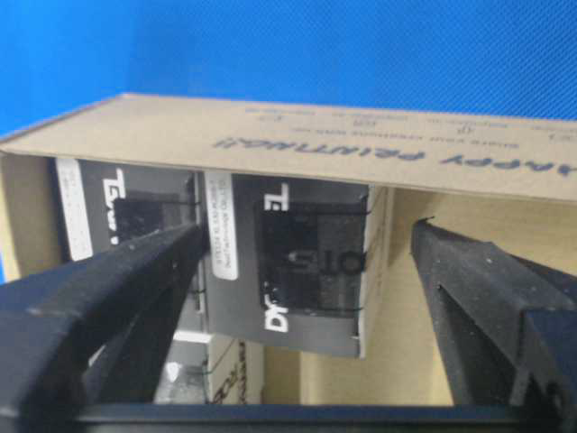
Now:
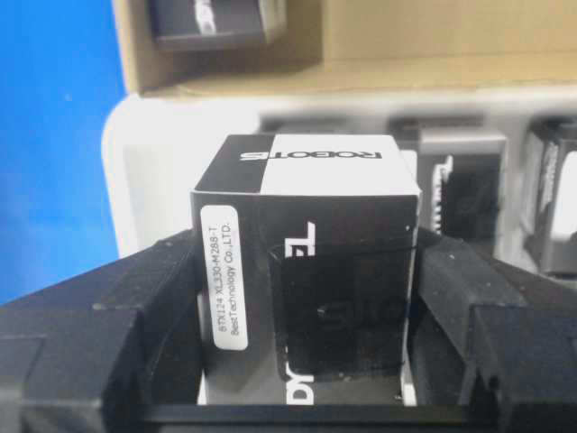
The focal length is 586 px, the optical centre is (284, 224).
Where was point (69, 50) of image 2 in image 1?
out of view
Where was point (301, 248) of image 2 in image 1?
moved
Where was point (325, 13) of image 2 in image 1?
out of view
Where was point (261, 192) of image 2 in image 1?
out of view
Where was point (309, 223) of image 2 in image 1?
moved
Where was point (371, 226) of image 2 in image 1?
moved
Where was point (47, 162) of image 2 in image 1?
out of view
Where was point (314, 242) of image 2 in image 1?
moved
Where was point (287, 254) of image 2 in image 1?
moved
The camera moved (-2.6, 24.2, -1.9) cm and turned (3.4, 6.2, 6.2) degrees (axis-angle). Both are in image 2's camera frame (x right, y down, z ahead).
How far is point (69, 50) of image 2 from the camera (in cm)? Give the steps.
Same point in image 1: out of view, so can't triangulate
Depth by eye ≈ 30.0 cm
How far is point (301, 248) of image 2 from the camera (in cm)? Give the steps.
Same point in image 1: it moved, so can't triangulate
Depth by eye ≈ 12.2 cm
